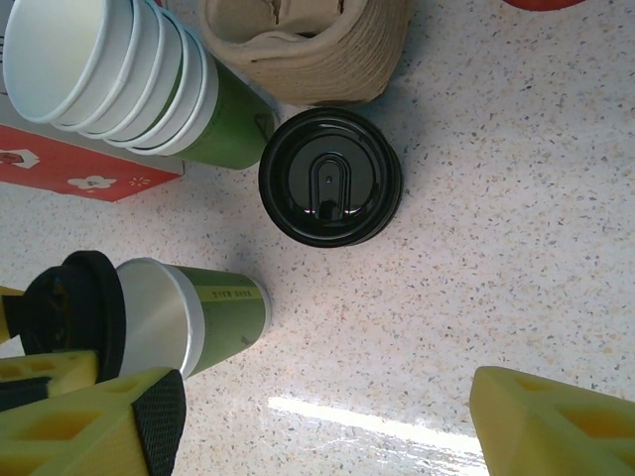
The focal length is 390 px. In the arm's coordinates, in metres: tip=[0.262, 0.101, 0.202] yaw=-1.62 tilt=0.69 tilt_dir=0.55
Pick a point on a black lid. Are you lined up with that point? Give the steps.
Black lid: at (331, 180)
Spot straight below the gripper: (444, 315)
Offset right in the image ≈ -0.064 m
Offset up in the image ≈ 0.092 m
Image right, in the arm's axes = (cos(yaw), sin(yaw)) = (cos(-1.62), sin(-1.62)) = (-0.049, -0.999)
Image up, in the arm's axes = (-sin(yaw), cos(yaw)) = (0.999, -0.049)
Move = offset right × image right + offset up × image up = -0.064 × (-0.049, -0.999) + 0.092 × (0.999, -0.049) = (0.095, 0.059) m
New position = tip + move = (0.262, 0.101) + (0.095, 0.059) = (0.357, 0.160) m
Distance to move = √(0.095² + 0.059²) = 0.112 m
Lined up (within 0.02 m)? 0.112 ≥ 0.02, so no
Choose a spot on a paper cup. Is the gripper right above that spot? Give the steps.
Paper cup: at (173, 121)
Spot straight below the gripper: (444, 315)
Offset right in the image ≈ -0.131 m
Offset up in the image ≈ 0.120 m
Image right, in the arm's axes = (cos(yaw), sin(yaw)) = (cos(-1.62), sin(-1.62)) = (-0.049, -0.999)
Image up, in the arm's axes = (-sin(yaw), cos(yaw)) = (0.999, -0.049)
Move = offset right × image right + offset up × image up = -0.131 × (-0.049, -0.999) + 0.120 × (0.999, -0.049) = (0.126, 0.125) m
New position = tip + move = (0.262, 0.101) + (0.126, 0.125) = (0.388, 0.226) m
Distance to move = √(0.126² + 0.125²) = 0.177 m
Lined up (within 0.02 m)? 0.177 ≥ 0.02, so no
